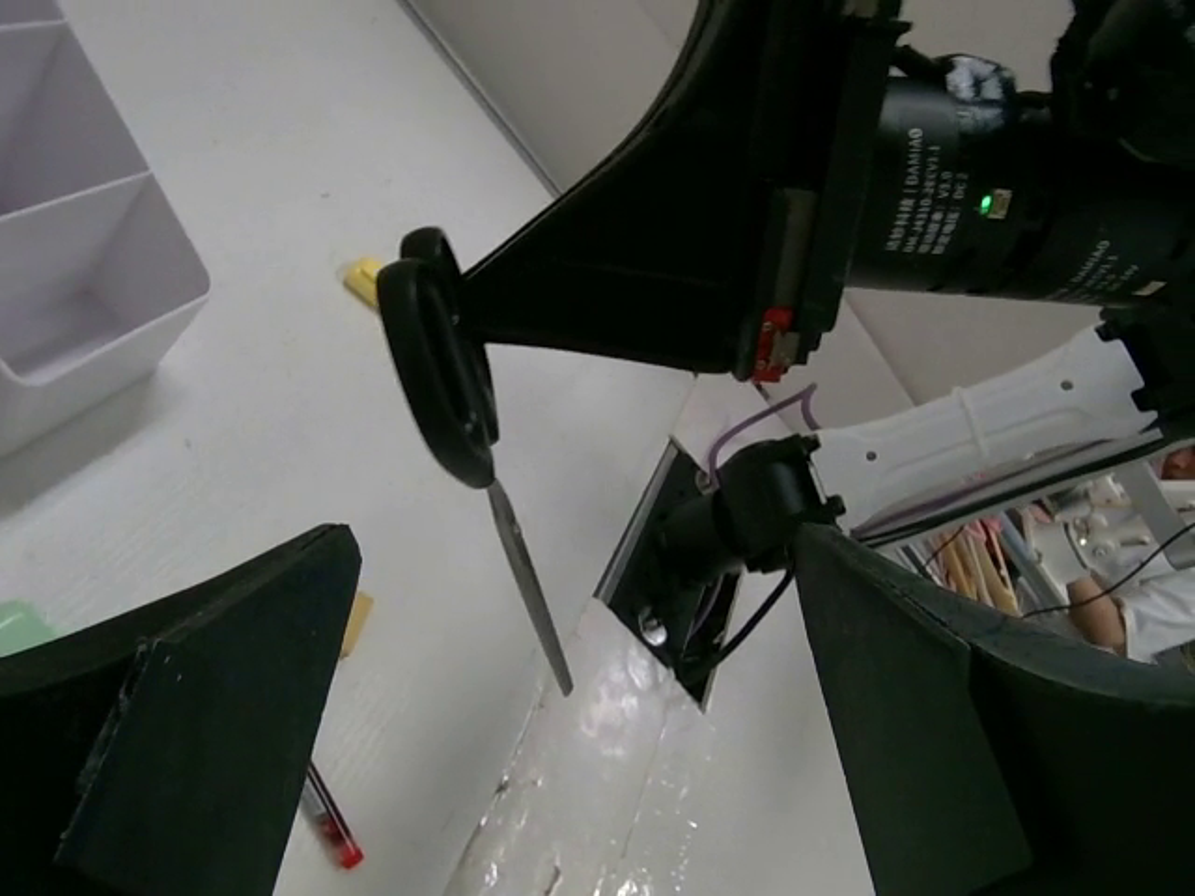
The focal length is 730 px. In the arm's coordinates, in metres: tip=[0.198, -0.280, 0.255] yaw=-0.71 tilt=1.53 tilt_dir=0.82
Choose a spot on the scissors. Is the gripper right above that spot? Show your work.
Scissors: pixel (441, 364)
Spot straight below the gripper: (176, 757)
Error right in the picture: about -0.030 m (measured parallel to the ground, though from here the point appears right of the landing spot)
Error up in the picture: about 0.036 m
Picture right, in the arm's axes = (cos(yaw), sin(yaw)) = (cos(-0.71), sin(-0.71)) = (0.758, -0.652)
Picture up, in the arm's axes = (-sin(yaw), cos(yaw)) = (0.652, 0.758)
Move = error right * picture right + error up * picture up = -0.030 * (0.758, -0.652) + 0.036 * (0.652, 0.758) = (0.001, 0.047) m
Goal = tip + move = (0.198, -0.280) + (0.001, 0.047) = (0.199, -0.233) m
Length of the move = sqrt(0.001^2 + 0.047^2) = 0.047 m
Lined up (within 0.02 m)? 0.047 >= 0.02, so no
